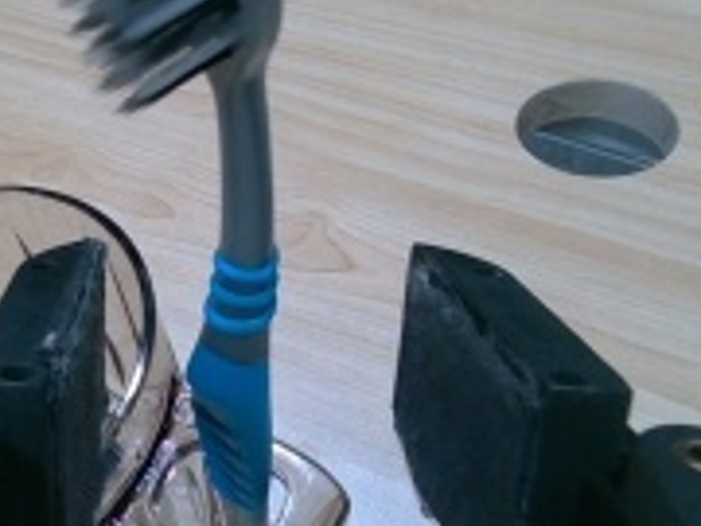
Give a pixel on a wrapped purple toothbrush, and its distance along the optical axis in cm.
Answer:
Not in frame.
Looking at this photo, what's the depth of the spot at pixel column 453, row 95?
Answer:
32.2 cm.
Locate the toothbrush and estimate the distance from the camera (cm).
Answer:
column 239, row 403, 10.8 cm
